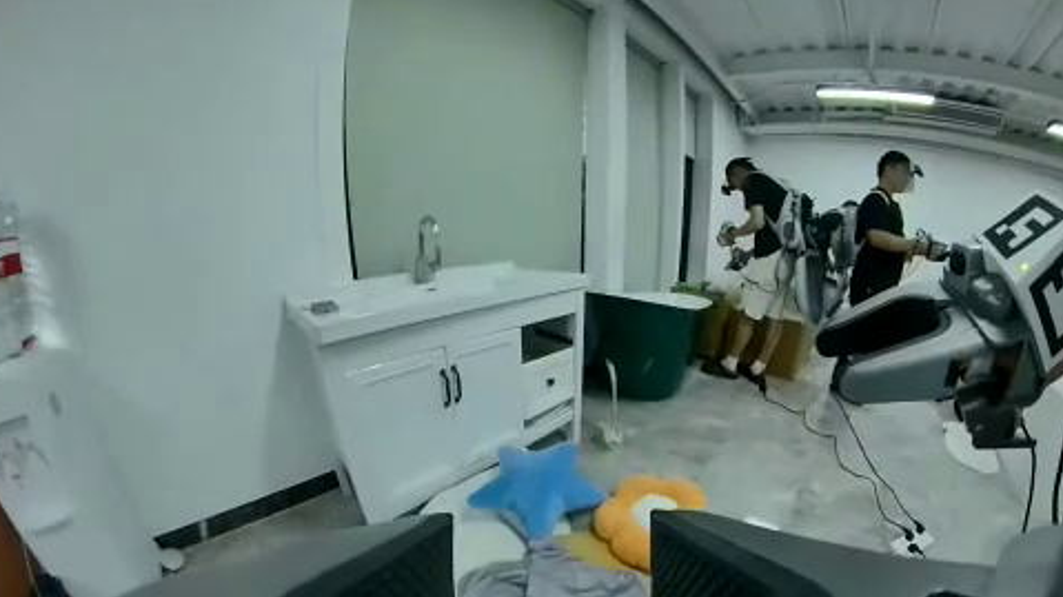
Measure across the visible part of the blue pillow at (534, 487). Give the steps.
Actual size ≈ 24.9 cm
Endpoints: (499, 511), (576, 459)
Size in the image = √((576 − 499)² + (511 − 459)²) = 93 px
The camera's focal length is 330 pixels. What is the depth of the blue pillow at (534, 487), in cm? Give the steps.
Distance = focal length × actual size ÷ size in the image = 330 × 24.9 ÷ 93 = 88.4 cm
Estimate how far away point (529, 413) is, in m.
1.243
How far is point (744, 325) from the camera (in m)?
2.046
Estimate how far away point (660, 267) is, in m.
2.930
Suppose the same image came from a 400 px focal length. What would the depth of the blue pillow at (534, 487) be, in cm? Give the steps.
Distance = focal length × actual size ÷ size in the image = 400 × 24.9 ÷ 93 = 107.1 cm
